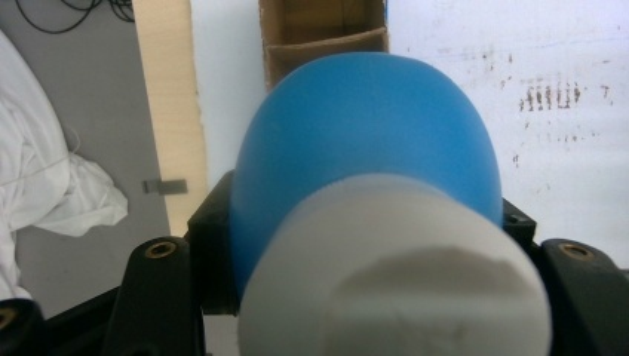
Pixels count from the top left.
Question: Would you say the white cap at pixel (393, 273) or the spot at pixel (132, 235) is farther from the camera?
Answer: The spot at pixel (132, 235), by depth.

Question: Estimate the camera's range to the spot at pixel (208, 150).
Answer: 0.457 m, roughly.

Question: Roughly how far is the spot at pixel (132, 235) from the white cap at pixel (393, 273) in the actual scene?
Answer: I'd say 1.363 m.

